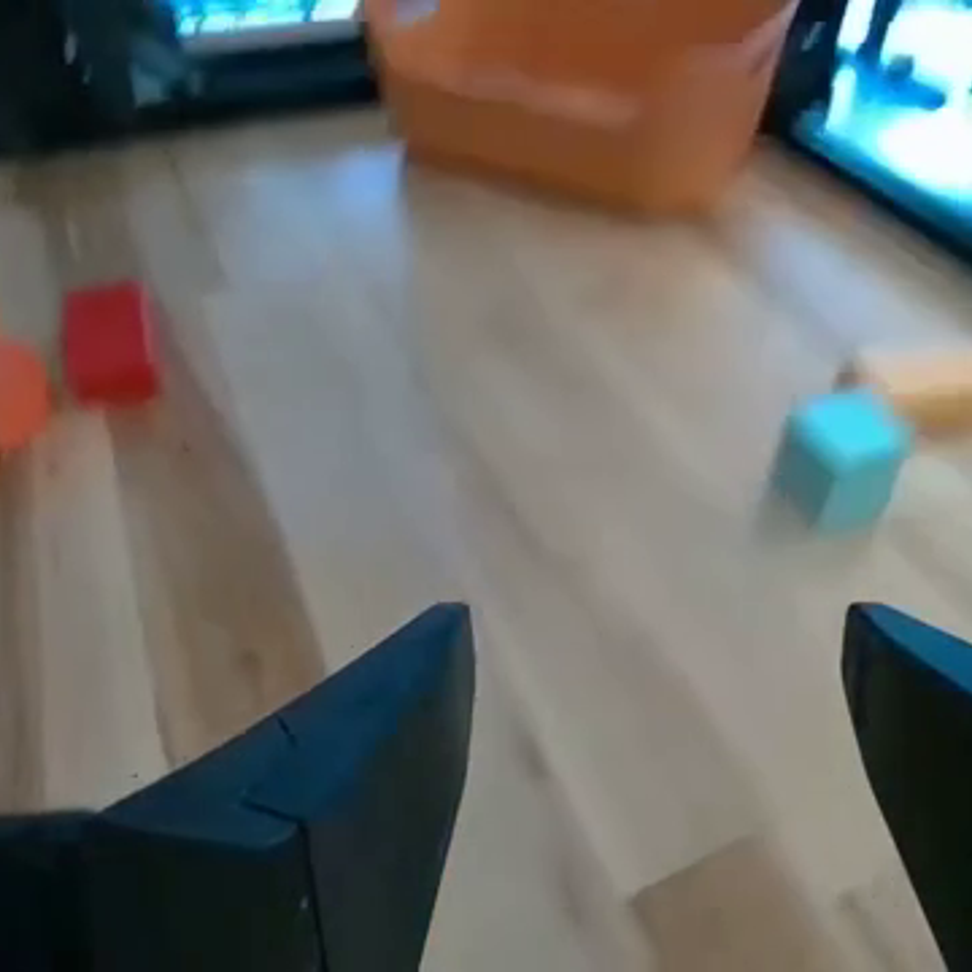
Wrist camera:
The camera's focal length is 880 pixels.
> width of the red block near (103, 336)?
3 centimetres
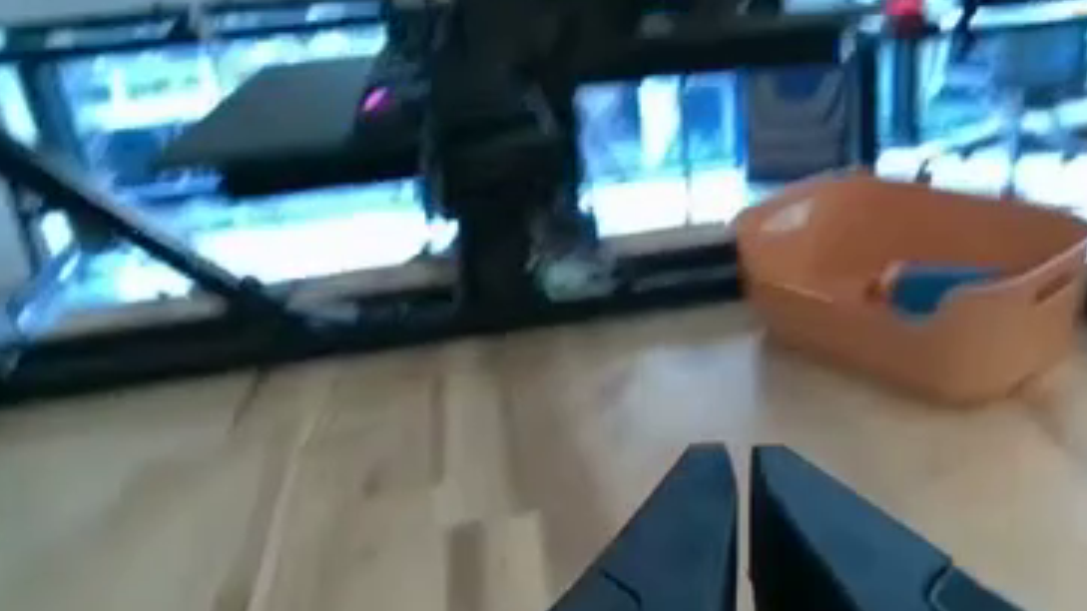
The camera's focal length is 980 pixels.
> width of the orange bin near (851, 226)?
20 centimetres
